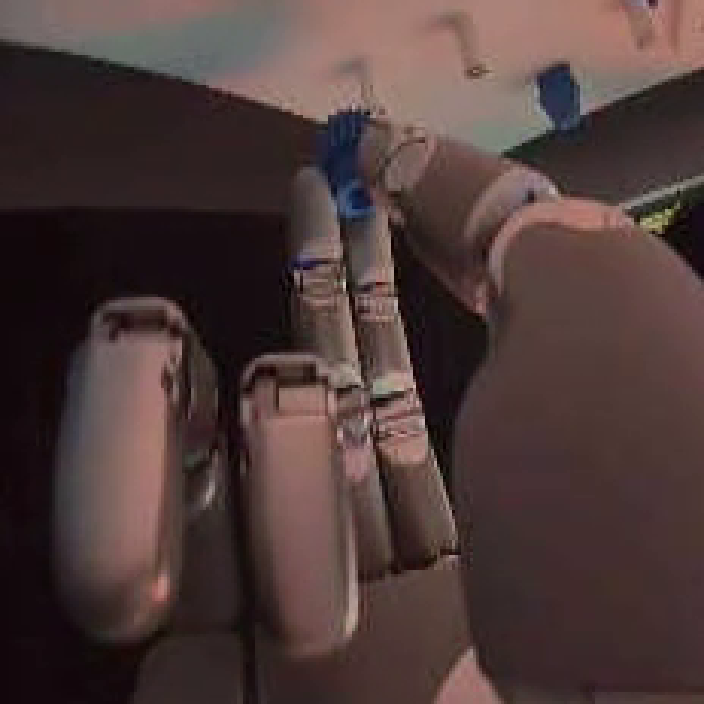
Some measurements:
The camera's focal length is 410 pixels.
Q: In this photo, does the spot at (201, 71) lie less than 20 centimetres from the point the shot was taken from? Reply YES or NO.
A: YES
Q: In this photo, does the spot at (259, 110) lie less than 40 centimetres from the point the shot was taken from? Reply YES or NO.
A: YES
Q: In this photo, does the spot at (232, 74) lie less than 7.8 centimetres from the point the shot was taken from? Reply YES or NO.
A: NO
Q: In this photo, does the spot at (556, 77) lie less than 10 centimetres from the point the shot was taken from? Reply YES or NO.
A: NO
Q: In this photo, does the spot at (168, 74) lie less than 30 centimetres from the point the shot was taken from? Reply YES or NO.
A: YES
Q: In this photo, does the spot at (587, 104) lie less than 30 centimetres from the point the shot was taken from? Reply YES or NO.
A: YES
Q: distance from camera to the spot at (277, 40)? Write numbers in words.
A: Thirteen centimetres
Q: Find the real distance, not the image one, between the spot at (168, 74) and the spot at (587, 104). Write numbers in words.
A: Twenty-four centimetres
